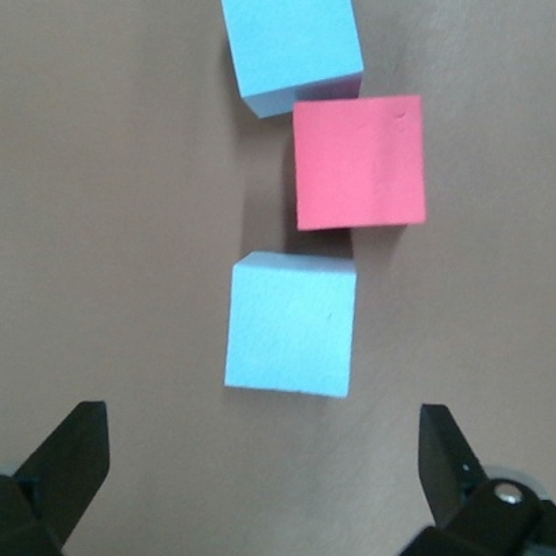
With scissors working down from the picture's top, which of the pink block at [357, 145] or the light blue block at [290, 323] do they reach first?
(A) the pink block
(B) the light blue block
A
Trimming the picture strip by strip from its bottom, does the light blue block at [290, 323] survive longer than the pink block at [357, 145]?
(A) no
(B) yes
A
